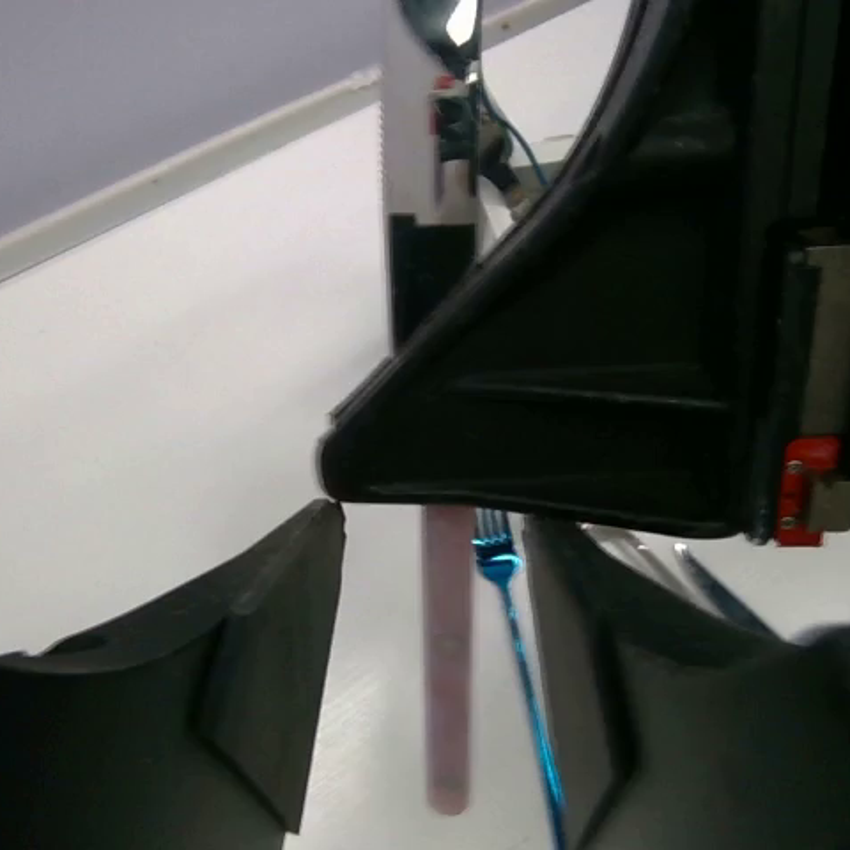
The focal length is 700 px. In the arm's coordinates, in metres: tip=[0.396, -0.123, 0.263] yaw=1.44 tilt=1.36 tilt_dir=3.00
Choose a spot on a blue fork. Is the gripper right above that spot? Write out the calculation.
Blue fork: at (496, 553)
Where the gripper would land: (432, 510)
Error right in the image ≈ 0.037 m
Error up in the image ≈ 0.065 m, ignoring height (the point only appears below the landing spot because of the viewpoint)
Image right, in the arm's axes = (cos(yaw), sin(yaw)) = (cos(1.44), sin(1.44)) = (0.130, 0.991)
Image up, in the arm's axes = (-sin(yaw), cos(yaw)) = (-0.991, 0.130)
Move = error right × image right + error up × image up = 0.037 × (0.130, 0.991) + 0.065 × (-0.991, 0.130) = (-0.060, 0.045) m
New position = tip + move = (0.396, -0.123) + (-0.060, 0.045) = (0.336, -0.078) m
Distance to move = √((-0.060)² + 0.045²) = 0.075 m
Lined up (within 0.02 m)? 0.075 ≥ 0.02, so no
